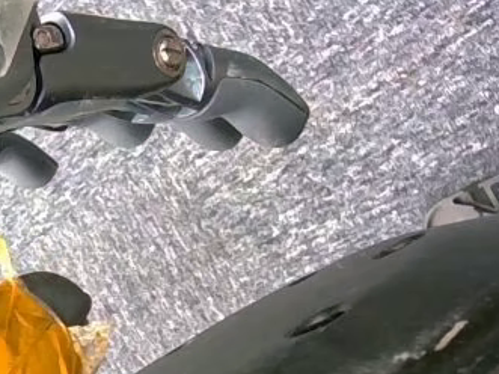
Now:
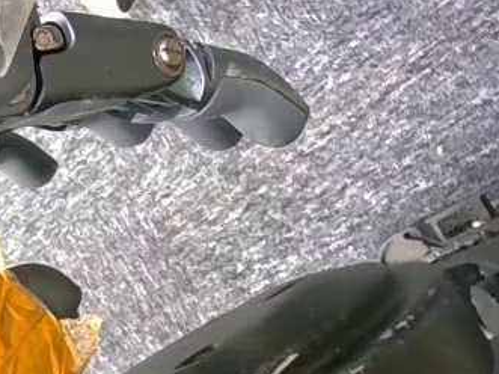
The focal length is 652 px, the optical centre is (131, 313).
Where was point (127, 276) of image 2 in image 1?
[157, 239]
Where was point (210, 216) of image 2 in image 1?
[245, 177]
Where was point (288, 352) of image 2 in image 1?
[454, 318]
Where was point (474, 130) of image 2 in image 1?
out of view
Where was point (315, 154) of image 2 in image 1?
[361, 113]
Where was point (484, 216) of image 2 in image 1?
out of view
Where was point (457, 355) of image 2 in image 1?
out of view
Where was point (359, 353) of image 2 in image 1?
out of view
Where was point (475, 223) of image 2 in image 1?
out of view
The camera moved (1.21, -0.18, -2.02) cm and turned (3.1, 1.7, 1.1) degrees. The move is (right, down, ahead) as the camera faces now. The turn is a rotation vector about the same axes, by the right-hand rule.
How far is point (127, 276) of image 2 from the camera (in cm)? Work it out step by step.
Match in image 1: (157, 239)
Lens distortion: small
Corrected for the turn = (157, 239) rotated by (-3.1, -1.7, -1.1) degrees = (136, 274)
Parallax in x = 136 - 127 = 9 px, too small to triangulate
Depth ≈ 85.8 cm
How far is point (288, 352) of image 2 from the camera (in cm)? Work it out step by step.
Match in image 1: (454, 318)
Lens distortion: small
Corrected for the turn = (454, 318) rotated by (-3.1, -1.7, -1.1) degrees = (431, 347)
Parallax in x = 431 - 288 = 143 px
Pixels from centre = 431 - 131 = 300 px
Depth = (focal length * move right - pixels from centre * move ahead) / parallax = (652 * 1.21 - 300 * (-2.02)) / 143 = (788.92 - (-606)) / 143 = 1394.92 / 143 = 9.8 cm
